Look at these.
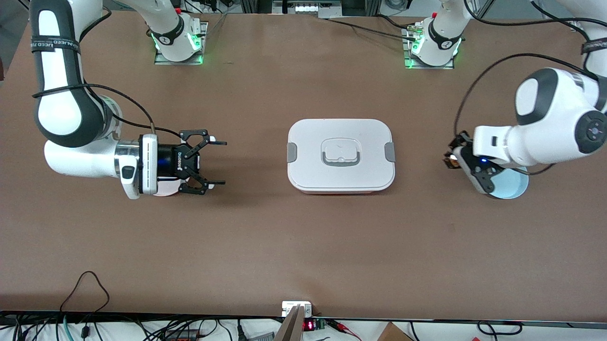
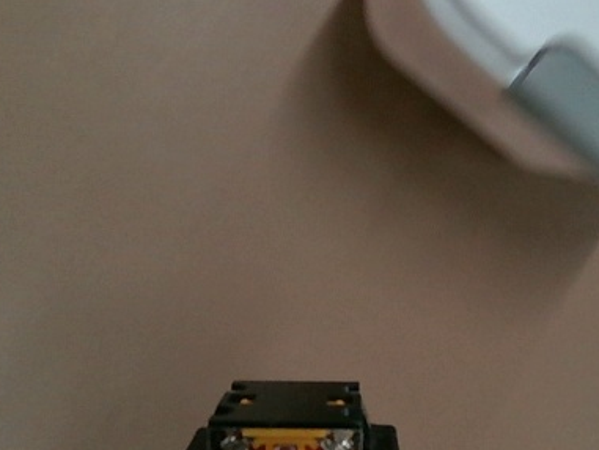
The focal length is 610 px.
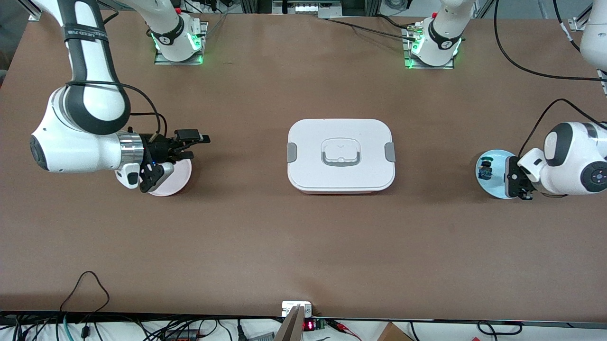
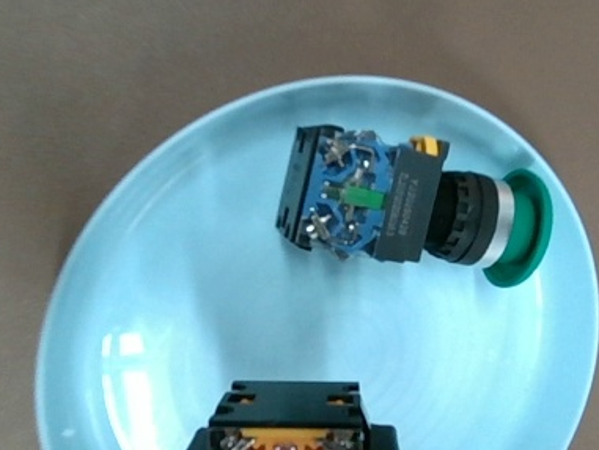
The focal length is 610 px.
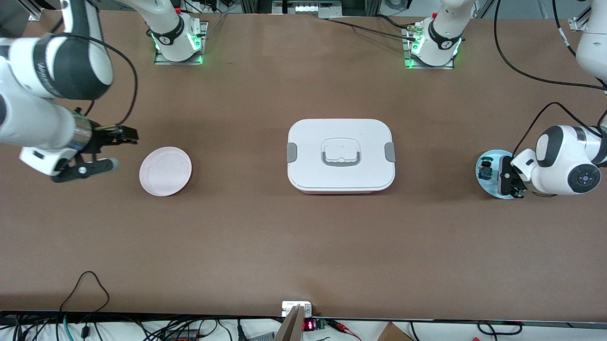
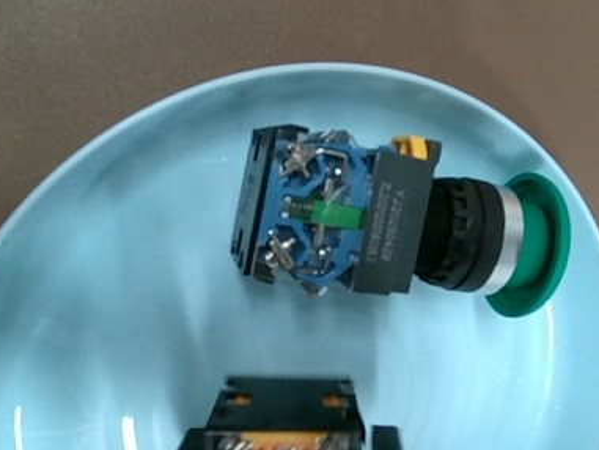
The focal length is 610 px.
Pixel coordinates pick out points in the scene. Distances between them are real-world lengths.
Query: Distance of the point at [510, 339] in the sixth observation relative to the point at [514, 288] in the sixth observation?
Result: Approx. 3.8 cm
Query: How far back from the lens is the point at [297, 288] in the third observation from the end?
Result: Approx. 20.1 cm
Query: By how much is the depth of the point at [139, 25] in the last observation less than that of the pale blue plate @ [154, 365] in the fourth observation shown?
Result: 4.8 cm
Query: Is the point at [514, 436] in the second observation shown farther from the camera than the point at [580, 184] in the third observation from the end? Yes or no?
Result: Yes
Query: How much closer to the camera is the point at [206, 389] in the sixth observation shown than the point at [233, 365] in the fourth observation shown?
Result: 3.6 cm
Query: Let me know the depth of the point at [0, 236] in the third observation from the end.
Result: Approx. 17.9 cm
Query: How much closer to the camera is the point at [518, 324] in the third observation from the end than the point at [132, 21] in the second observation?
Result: 13.9 cm
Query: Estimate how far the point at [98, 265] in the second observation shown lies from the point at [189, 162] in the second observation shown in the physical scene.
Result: Approx. 8.1 cm
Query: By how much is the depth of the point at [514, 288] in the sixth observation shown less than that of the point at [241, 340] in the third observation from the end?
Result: 4.7 cm
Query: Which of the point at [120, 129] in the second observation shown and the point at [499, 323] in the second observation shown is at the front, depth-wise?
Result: The point at [120, 129] in the second observation shown
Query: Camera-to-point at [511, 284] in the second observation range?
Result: Approx. 42.8 cm
